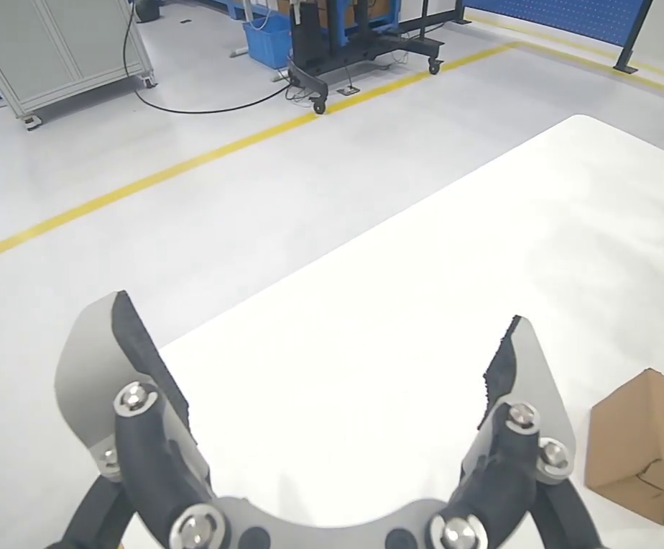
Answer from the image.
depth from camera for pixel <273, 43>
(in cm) 251.6
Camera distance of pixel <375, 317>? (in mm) 398
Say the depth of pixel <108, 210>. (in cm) 156.1
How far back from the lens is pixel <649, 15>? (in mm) 2230
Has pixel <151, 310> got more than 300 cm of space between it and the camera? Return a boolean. false
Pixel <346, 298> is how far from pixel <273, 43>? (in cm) 271.8
